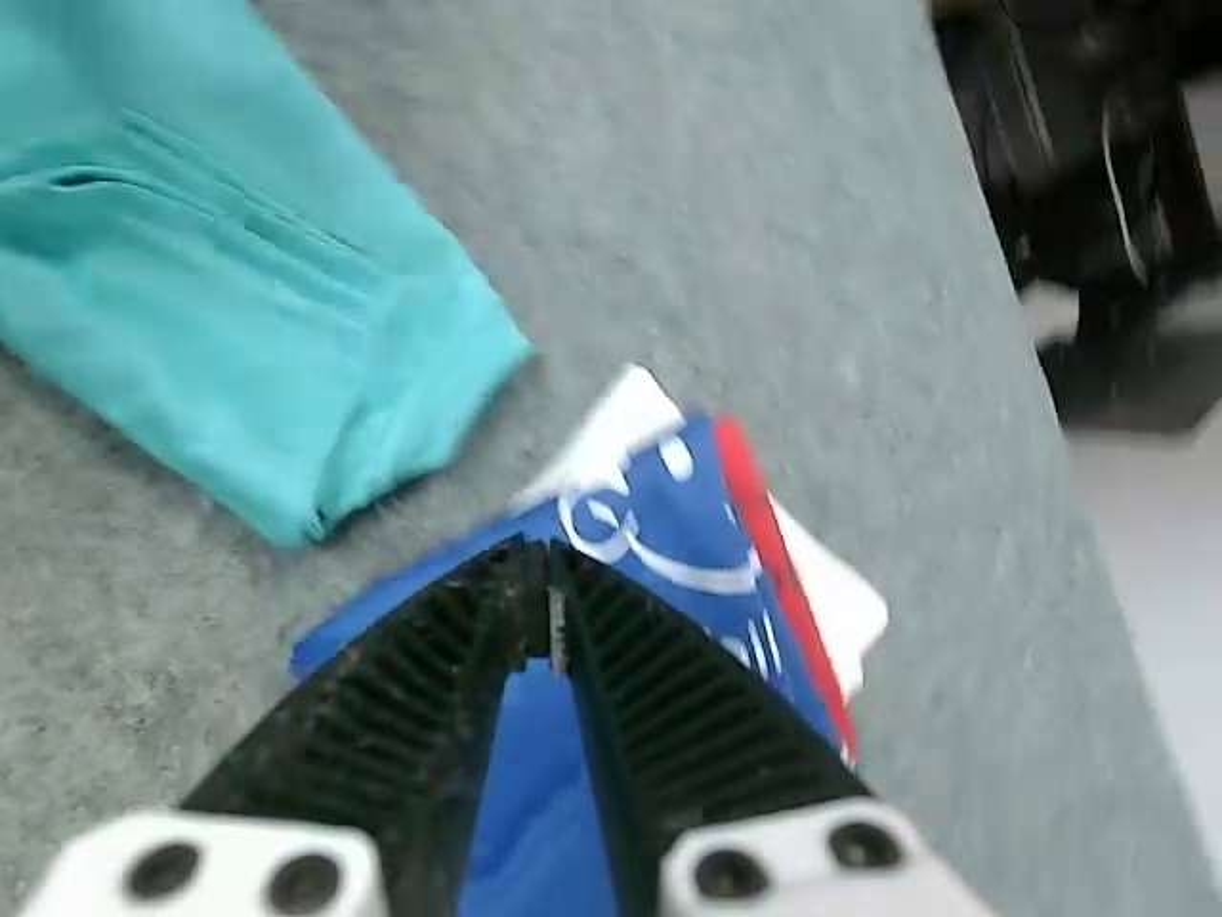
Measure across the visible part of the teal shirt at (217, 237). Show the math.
Physical size ≈ 12.1 cm
Edges: (56, 381), (347, 122)
Size in the image = √((347 - 56)² + (381 - 122)²) = 390 px
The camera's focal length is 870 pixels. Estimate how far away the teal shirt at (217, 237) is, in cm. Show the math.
Depth = focal length · physical size / size in the image = 870 · 12.1 / 390 = 27.0 cm
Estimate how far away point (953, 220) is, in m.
0.402
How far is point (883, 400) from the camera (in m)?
0.393
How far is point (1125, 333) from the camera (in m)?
1.331
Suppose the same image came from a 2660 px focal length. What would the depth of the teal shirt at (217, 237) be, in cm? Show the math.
Depth = focal length · physical size / size in the image = 2660 · 12.1 / 390 = 82.5 cm
